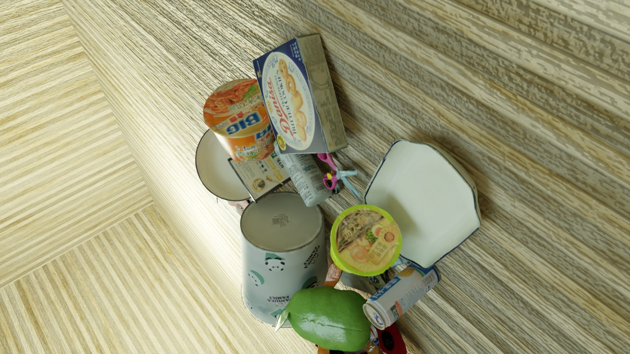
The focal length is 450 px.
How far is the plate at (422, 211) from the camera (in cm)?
66.8
